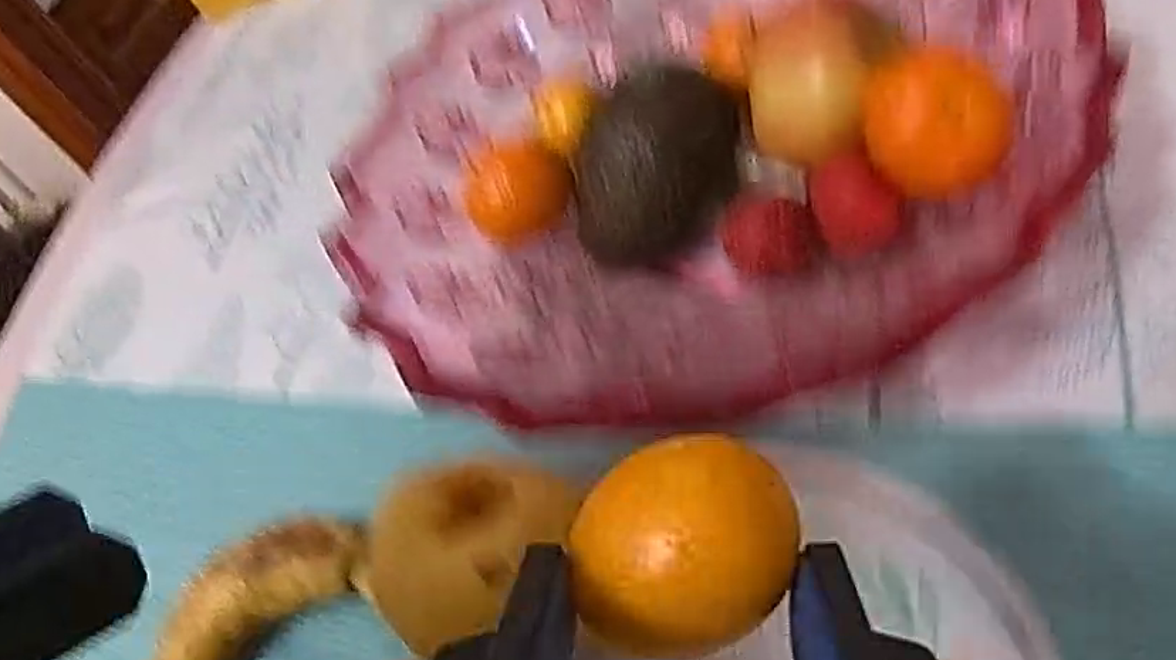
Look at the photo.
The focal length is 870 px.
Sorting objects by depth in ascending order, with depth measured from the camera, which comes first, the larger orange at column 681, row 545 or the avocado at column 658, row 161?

the larger orange

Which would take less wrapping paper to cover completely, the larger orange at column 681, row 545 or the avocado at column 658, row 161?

the larger orange

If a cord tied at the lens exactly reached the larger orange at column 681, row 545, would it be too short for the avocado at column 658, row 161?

yes

